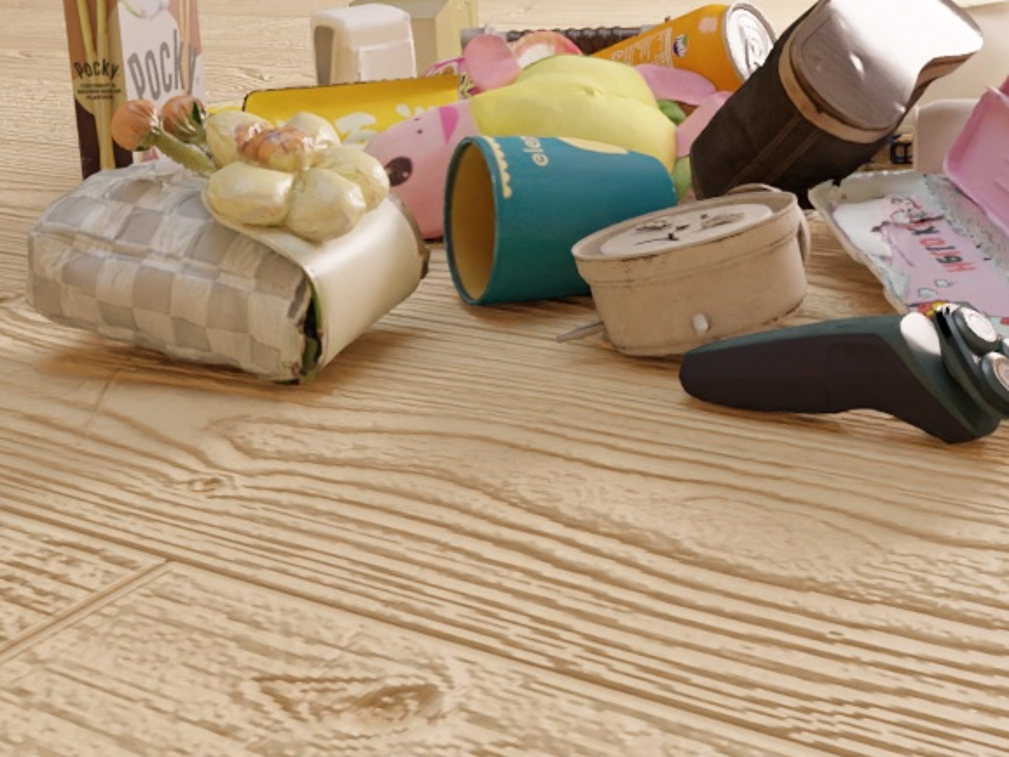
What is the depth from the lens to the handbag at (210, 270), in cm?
74.1
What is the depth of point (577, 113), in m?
0.915
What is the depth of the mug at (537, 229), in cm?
82.6
